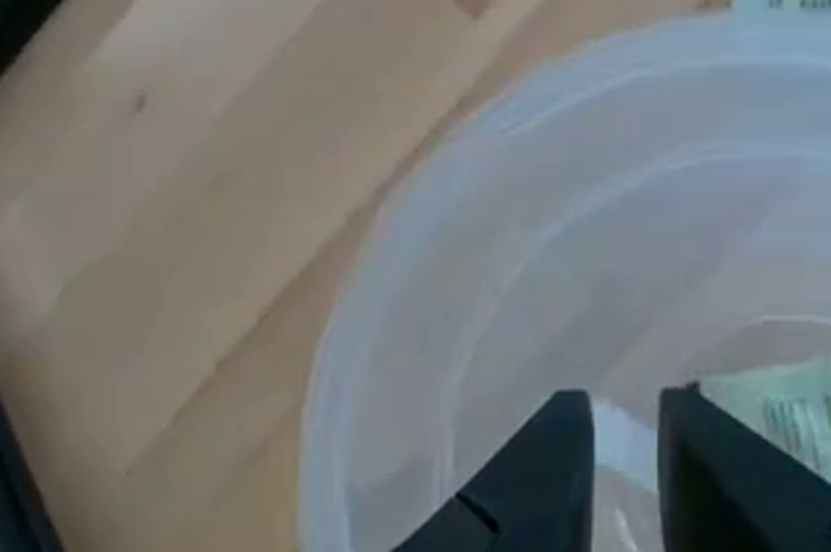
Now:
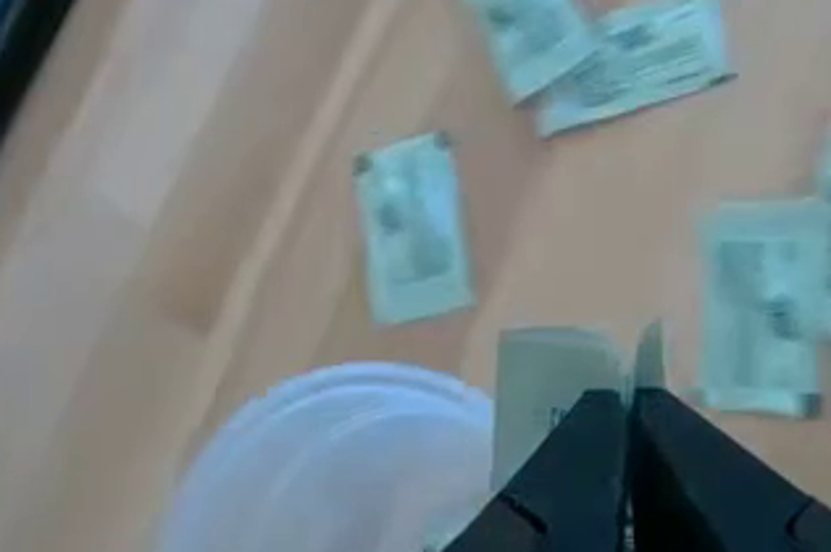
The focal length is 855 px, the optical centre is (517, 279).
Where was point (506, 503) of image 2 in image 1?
on the gripper
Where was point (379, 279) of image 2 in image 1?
[748, 2]
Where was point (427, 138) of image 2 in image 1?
out of view
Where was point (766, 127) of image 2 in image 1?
out of view
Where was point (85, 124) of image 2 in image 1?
out of view
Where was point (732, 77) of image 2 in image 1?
out of view
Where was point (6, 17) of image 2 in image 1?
out of view
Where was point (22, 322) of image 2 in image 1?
out of view
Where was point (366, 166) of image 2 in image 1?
out of view
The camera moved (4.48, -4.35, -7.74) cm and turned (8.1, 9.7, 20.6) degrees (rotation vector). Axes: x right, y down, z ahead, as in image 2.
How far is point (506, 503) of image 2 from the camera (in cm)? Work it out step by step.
In image 1: it moves with the camera, so can't triangulate
Depth ~ 7.3 cm
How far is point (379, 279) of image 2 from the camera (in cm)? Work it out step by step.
In image 1: (748, 2)
Lens distortion: small
Corrected for the turn = (748, 2) rotated by (-8.1, -9.7, -20.6) degrees = (511, 99)
Shift in y = 99 - 279 = -180 px
Pixels from centre = 99 - 279 = -180 px
Depth = (focal length * move down - pixels from centre * move ahead) / shift = (855 * (-4.35) - (-180) * (-7.74)) / (-180) = (-3719.25 - 1393.2) / (-180) = -5112.45 / (-180) = 28.4 cm
